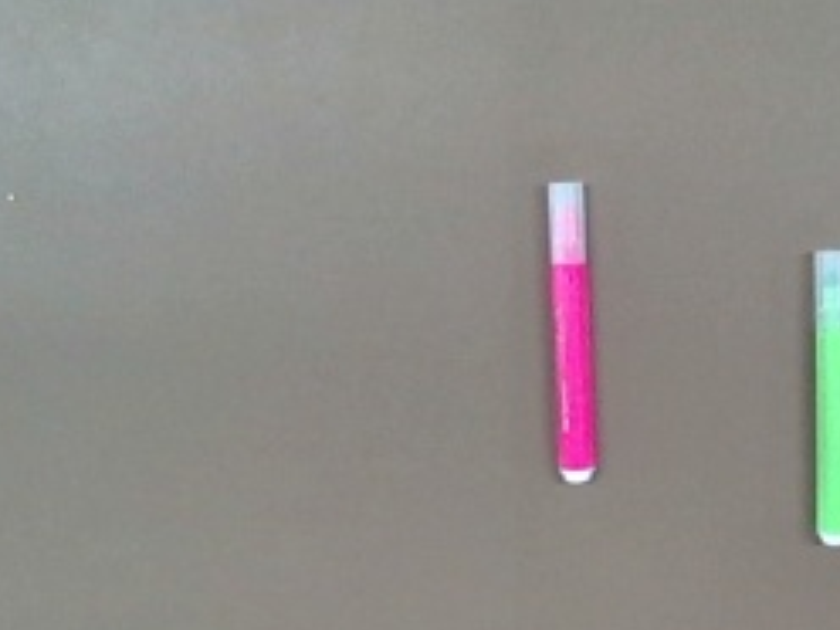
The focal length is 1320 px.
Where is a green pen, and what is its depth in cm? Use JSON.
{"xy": [831, 262], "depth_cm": 57.8}
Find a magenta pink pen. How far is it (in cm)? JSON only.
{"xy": [567, 194], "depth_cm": 57.4}
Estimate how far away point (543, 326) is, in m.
0.588
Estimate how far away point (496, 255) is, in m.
0.584
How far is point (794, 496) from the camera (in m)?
0.599
